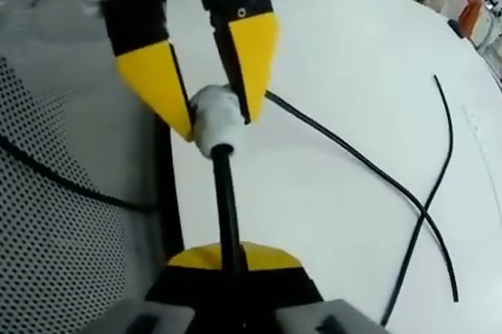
**Edge to edge, how wide is the gland at 215,115?**
2.0 centimetres

**In this picture, how far from the camera is the gland at 215,115?
A. 2.8 centimetres
B. 10.0 centimetres
C. 1.5 centimetres
D. 5.3 centimetres**
B

